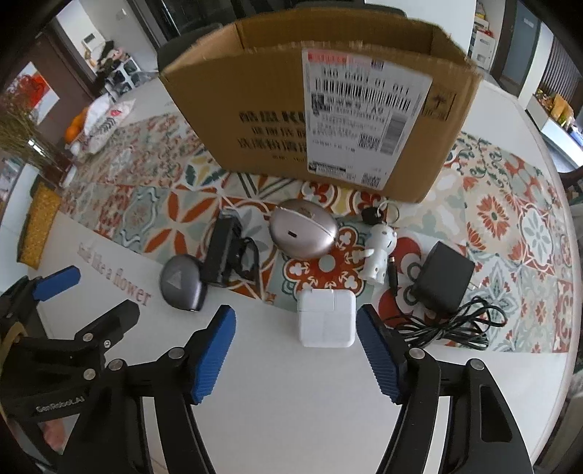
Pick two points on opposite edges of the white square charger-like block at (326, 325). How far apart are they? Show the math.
Actual size ≈ 4.4 cm
Edge pixels: (326, 288), (326, 347)
Size in the image = 347 - 288 = 59 px
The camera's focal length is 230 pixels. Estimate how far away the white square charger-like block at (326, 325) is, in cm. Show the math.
Depth = focal length · actual size / size in the image = 230 · 4.4 / 59 = 17.2 cm
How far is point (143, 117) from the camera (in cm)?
40.3
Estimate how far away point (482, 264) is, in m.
0.171
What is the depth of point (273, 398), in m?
0.168
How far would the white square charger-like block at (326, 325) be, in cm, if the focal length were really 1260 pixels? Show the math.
Depth = focal length · actual size / size in the image = 1260 · 4.4 / 59 = 94.0 cm
